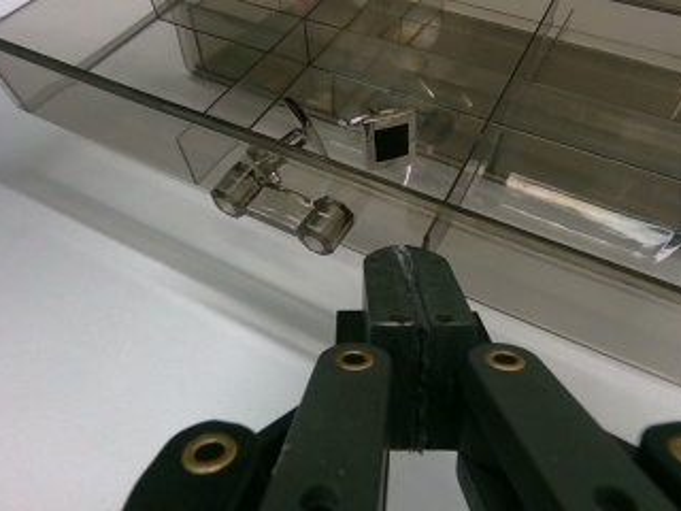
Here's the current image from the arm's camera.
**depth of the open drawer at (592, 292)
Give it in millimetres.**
88mm

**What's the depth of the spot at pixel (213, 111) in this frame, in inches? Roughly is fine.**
8in

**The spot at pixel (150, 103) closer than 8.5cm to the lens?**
No

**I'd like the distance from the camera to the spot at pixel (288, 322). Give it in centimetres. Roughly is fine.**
14cm

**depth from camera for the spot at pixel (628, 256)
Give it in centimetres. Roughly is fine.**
16cm

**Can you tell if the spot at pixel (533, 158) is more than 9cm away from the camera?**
Yes

